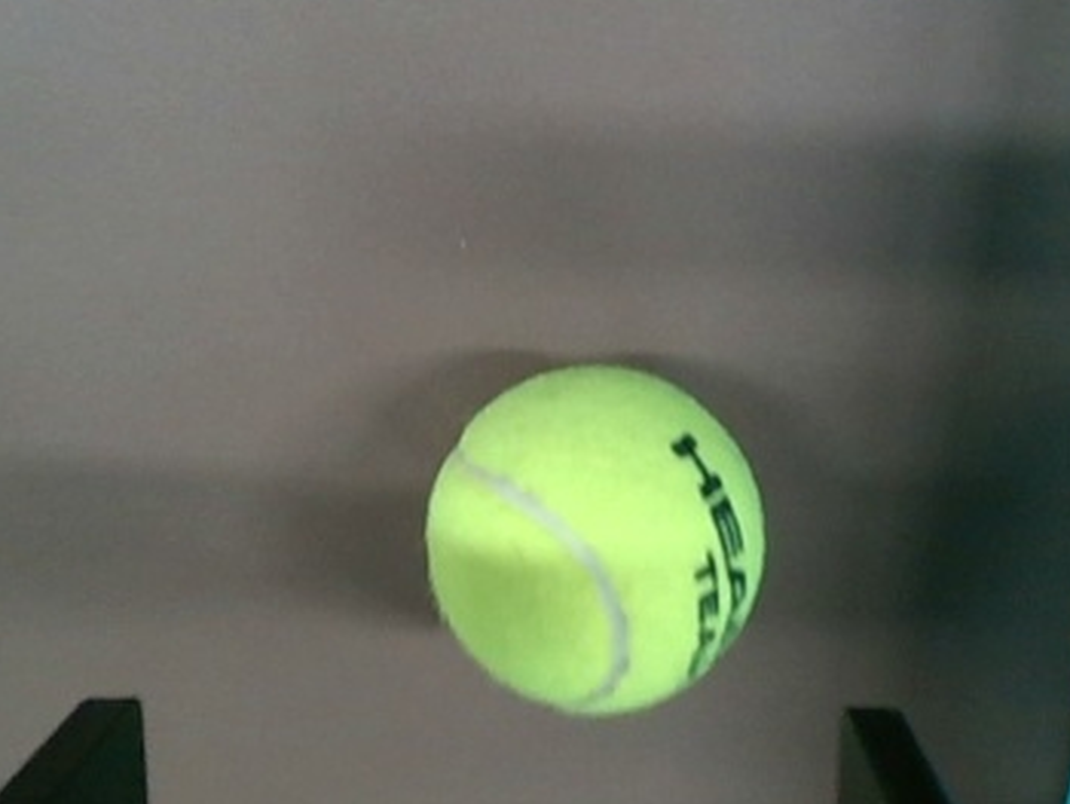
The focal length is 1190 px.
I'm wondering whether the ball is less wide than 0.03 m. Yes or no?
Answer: No
